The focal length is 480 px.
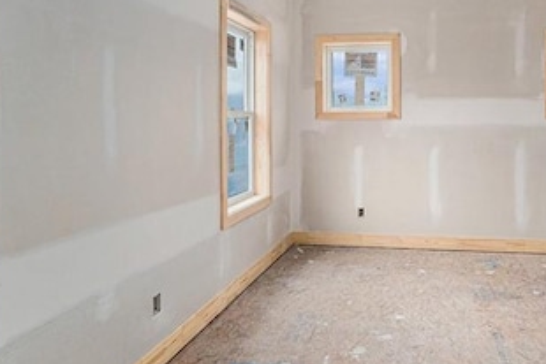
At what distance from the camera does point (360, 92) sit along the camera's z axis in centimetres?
491

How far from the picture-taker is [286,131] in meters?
4.86

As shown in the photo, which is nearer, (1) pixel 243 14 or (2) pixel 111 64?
(2) pixel 111 64

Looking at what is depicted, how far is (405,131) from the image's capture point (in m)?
4.73

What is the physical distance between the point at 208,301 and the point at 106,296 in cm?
106

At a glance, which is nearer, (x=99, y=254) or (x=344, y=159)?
(x=99, y=254)

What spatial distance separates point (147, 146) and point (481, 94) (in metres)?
3.36

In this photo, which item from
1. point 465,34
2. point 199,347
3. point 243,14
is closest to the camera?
point 199,347

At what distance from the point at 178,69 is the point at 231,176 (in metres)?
1.43

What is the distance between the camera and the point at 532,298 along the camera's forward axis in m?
3.44

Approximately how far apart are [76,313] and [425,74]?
3.70 m

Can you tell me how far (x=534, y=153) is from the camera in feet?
14.3

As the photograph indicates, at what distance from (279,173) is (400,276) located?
1480 millimetres

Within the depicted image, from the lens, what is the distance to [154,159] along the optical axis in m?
2.62

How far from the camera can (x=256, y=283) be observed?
405 cm

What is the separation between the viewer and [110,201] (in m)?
2.32

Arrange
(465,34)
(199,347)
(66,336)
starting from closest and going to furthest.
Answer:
(66,336)
(199,347)
(465,34)

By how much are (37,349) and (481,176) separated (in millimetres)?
3919

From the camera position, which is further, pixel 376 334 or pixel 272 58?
pixel 272 58

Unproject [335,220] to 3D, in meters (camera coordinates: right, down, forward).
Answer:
(0.69, 0.38, 5.08)

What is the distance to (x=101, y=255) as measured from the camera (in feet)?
7.51

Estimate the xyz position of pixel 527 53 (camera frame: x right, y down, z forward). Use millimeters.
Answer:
(2507, -1252, 4221)

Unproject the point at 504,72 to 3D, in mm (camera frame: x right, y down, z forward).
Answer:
(2302, -1074, 4322)
